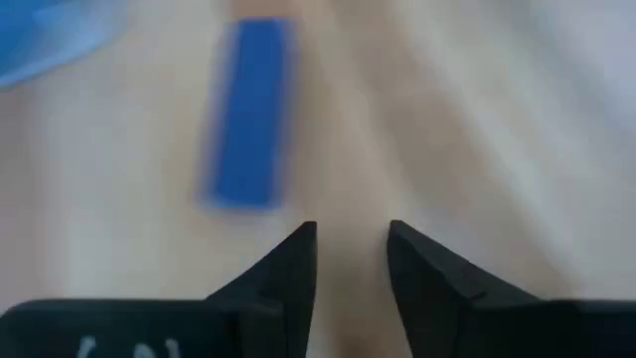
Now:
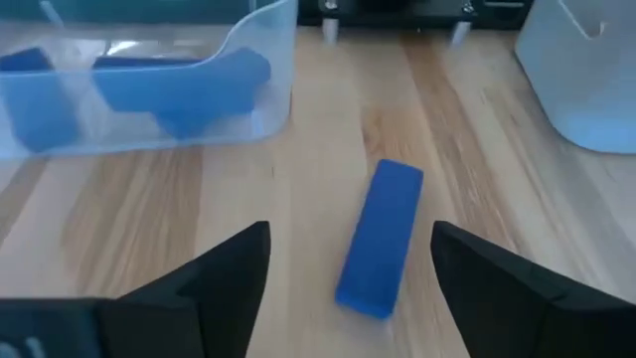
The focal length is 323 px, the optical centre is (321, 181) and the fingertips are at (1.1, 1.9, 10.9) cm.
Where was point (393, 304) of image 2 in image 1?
[278, 194]
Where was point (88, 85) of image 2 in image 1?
out of view
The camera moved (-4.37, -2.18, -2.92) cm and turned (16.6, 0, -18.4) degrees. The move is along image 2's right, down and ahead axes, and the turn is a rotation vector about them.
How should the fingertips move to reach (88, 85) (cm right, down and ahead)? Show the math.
In image 1: out of view, so can't triangulate
Estimated depth ≈ 15.4 cm
Right of the camera ≈ -11.3 cm
Down from the camera ≈ -4.7 cm
Offset = (right, down, depth) - fingertips = (-11.3, -4.7, 15.4) - (1.1, 1.9, 10.9) = (-12.4, -6.6, 4.5) cm
Between the fingers? no
